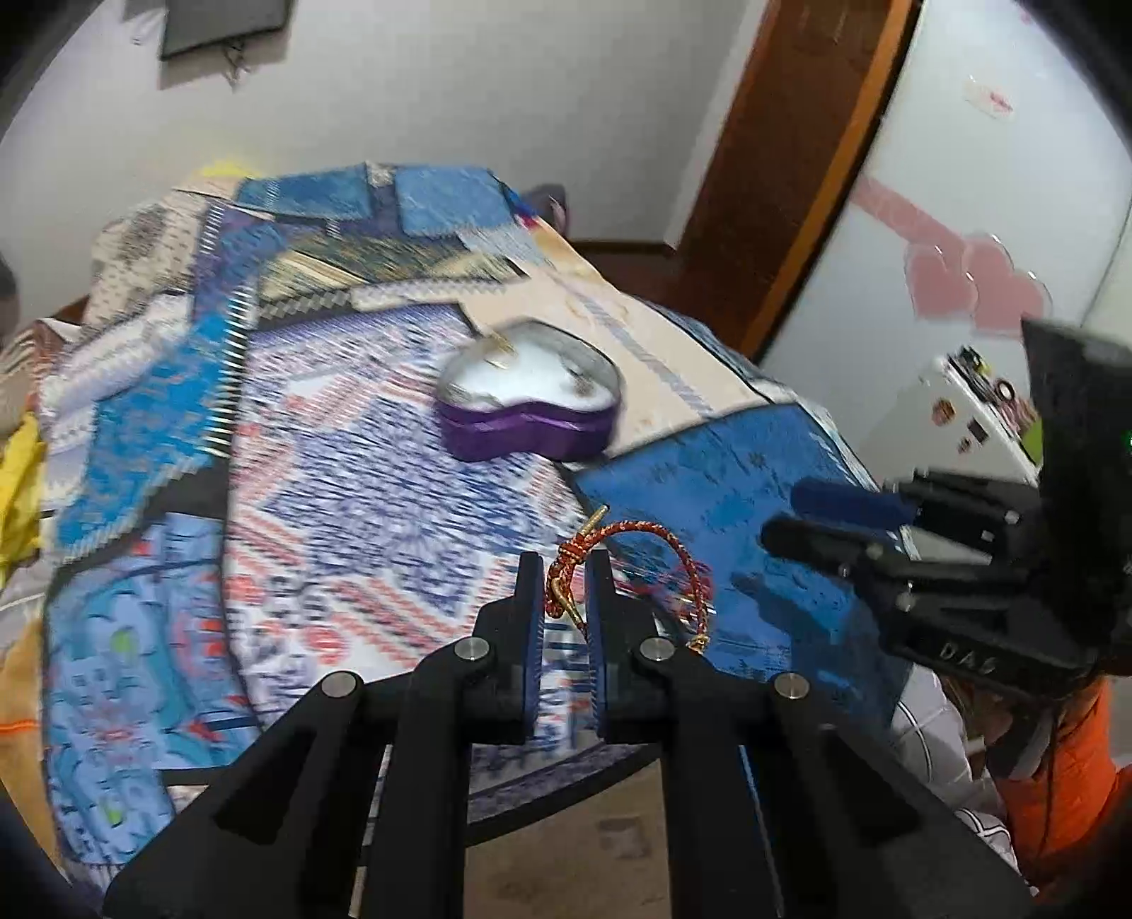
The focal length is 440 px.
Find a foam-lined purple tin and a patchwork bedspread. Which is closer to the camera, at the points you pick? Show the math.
Foam-lined purple tin: at (497, 413), depth ≈ 21.0 cm
Patchwork bedspread: at (261, 512), depth ≈ 16.6 cm
Comparison: 16.6 < 21.0
Closer to the camera: patchwork bedspread
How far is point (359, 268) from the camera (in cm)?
32.0
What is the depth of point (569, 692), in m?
0.147
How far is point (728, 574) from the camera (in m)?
0.192
